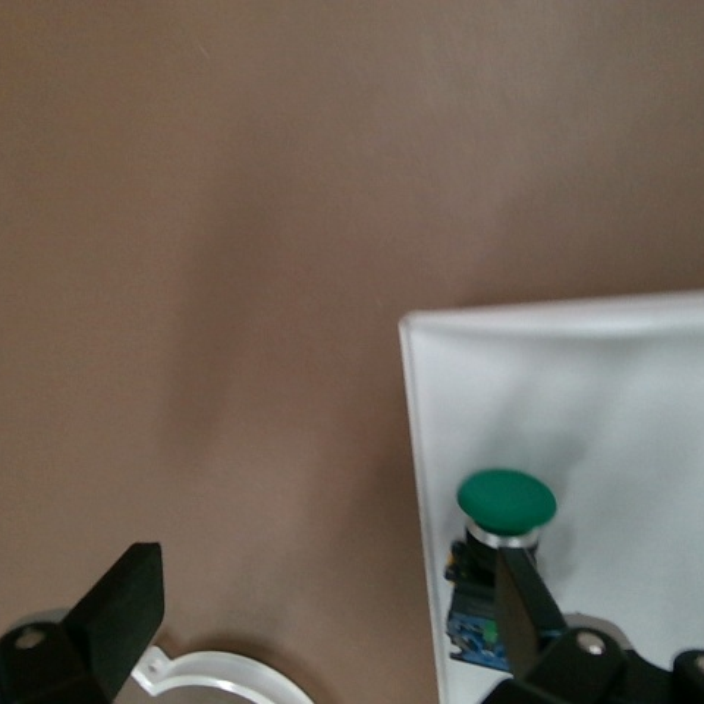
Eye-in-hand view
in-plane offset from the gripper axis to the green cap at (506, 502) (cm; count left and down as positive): (-7.7, 2.4)
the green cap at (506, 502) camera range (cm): 27.3
